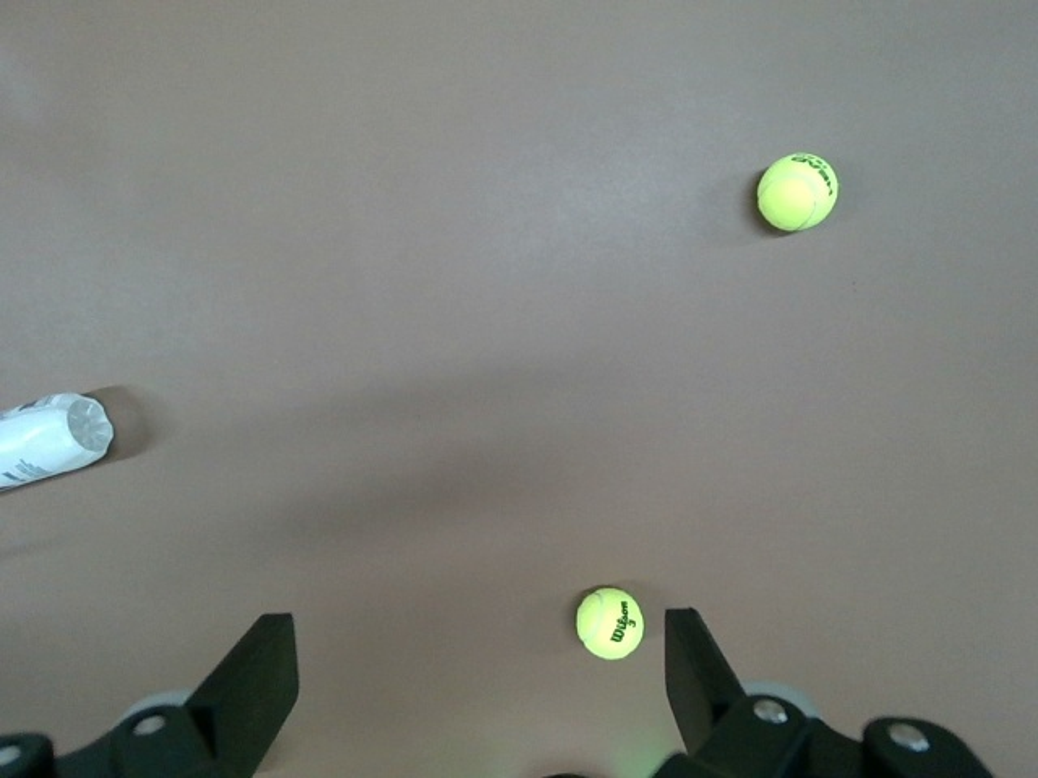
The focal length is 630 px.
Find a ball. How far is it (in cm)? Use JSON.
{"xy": [798, 190], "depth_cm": 53.4}
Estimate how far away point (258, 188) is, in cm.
59.4
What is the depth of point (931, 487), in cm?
63.7
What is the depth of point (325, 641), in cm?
68.1
